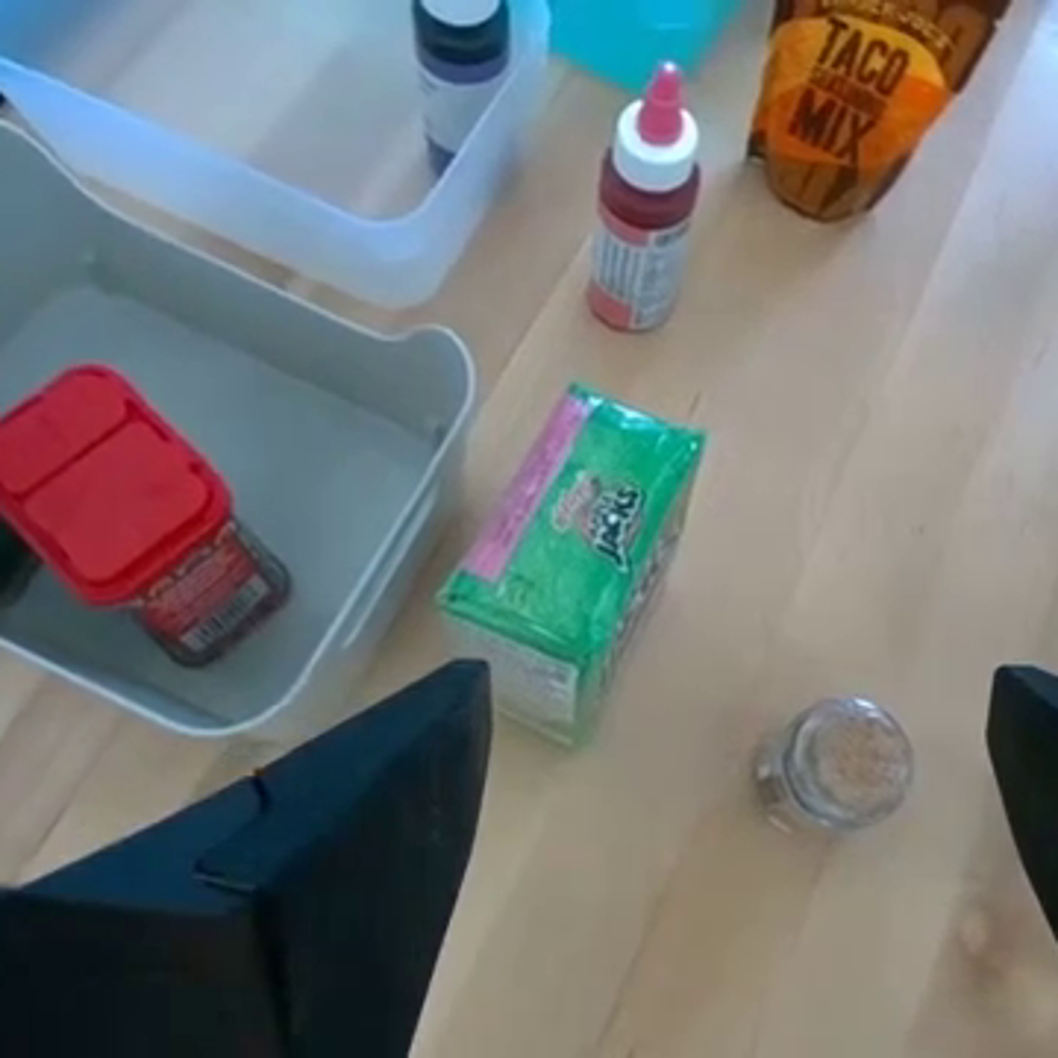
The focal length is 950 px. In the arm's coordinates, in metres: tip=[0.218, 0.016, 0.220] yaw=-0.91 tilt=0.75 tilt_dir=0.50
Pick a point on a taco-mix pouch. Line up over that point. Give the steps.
Taco-mix pouch: pixel (871, 60)
Going straight down, the gripper lands at: (578, 852)
Error right in the image ~ 0.094 m
Error up in the image ~ 0.277 m
Image right, in the arm's axes = (cos(yaw), sin(yaw)) = (cos(-0.91), sin(-0.91)) = (0.614, -0.790)
Image up, in the arm's axes = (-sin(yaw), cos(yaw)) = (0.790, 0.614)
Move = error right * image right + error up * image up = 0.094 * (0.614, -0.790) + 0.277 * (0.790, 0.614) = (0.277, 0.096) m
New position = tip + move = (0.218, 0.016) + (0.277, 0.096) = (0.495, 0.112) m
Distance to move = sqrt(0.277**2 + 0.096**2) = 0.293 m
Lined up before the move (within 0.02 m)? 0.293 >= 0.02, so no
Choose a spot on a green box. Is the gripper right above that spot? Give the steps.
Green box: pixel (553, 586)
Going straight down, the gripper lands at: (578, 852)
Error right in the image ~ -0.017 m
Error up in the image ~ 0.051 m
Image right, in the arm's axes = (cos(yaw), sin(yaw)) = (cos(-0.91), sin(-0.91)) = (0.614, -0.790)
Image up, in the arm's axes = (-sin(yaw), cos(yaw)) = (0.790, 0.614)
Move = error right * image right + error up * image up = -0.017 * (0.614, -0.790) + 0.051 * (0.790, 0.614) = (0.030, 0.045) m
New position = tip + move = (0.218, 0.016) + (0.030, 0.045) = (0.248, 0.061) m
Distance to move = sqrt(0.030**2 + 0.045**2) = 0.054 m
Lined up (within 0.02 m)? 0.054 >= 0.02, so no
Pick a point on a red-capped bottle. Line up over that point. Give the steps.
Red-capped bottle: pixel (650, 166)
Going straight down, the gripper lands at: (578, 852)
Error right in the image ~ 0.009 m
Error up in the image ~ 0.204 m
Image right, in the arm's axes = (cos(yaw), sin(yaw)) = (cos(-0.91), sin(-0.91)) = (0.614, -0.790)
Image up, in the arm's axes = (-sin(yaw), cos(yaw)) = (0.790, 0.614)
Move = error right * image right + error up * image up = 0.009 * (0.614, -0.790) + 0.204 * (0.790, 0.614) = (0.167, 0.118) m
New position = tip + move = (0.218, 0.016) + (0.167, 0.118) = (0.385, 0.134) m
Distance to move = sqrt(0.167**2 + 0.118**2) = 0.204 m
Lined up before the move (within 0.02 m)? 0.204 >= 0.02, so no
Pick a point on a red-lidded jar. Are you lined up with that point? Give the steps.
Red-lidded jar: pixel (95, 480)
Going straight down, the gripper lands at: (578, 852)
Error right in the image ~ -0.141 m
Error up in the image ~ 0.088 m
Image right, in the arm's axes = (cos(yaw), sin(yaw)) = (cos(-0.91), sin(-0.91)) = (0.614, -0.790)
Image up, in the arm's axes = (-sin(yaw), cos(yaw)) = (0.790, 0.614)
Move = error right * image right + error up * image up = -0.141 * (0.614, -0.790) + 0.088 * (0.790, 0.614) = (-0.017, 0.165) m
New position = tip + move = (0.218, 0.016) + (-0.017, 0.165) = (0.201, 0.181) m
Distance to move = sqrt((-0.017)**2 + 0.165**2) = 0.166 m
Lined up (within 0.02 m)? 0.166 >= 0.02, so no
